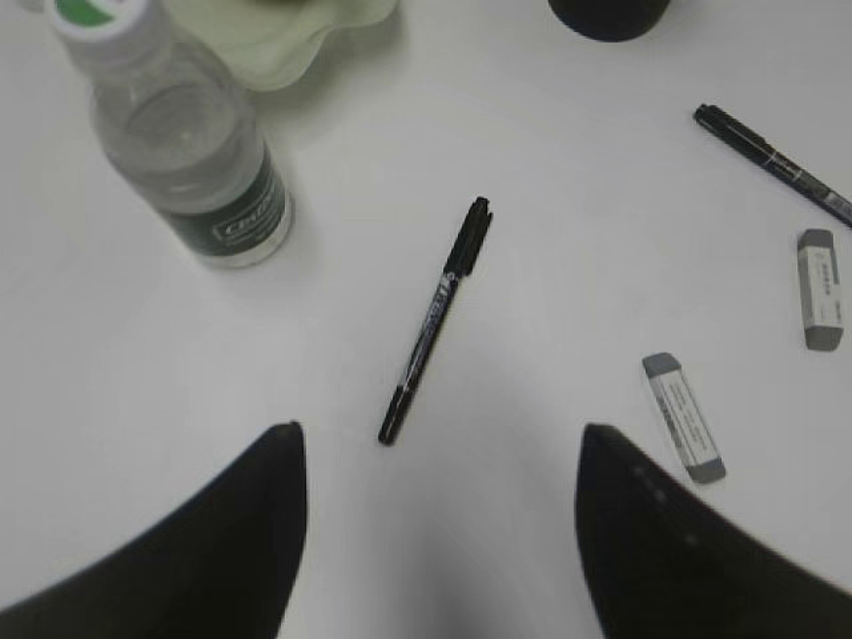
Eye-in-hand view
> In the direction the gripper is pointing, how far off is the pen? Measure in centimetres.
21.4 centimetres
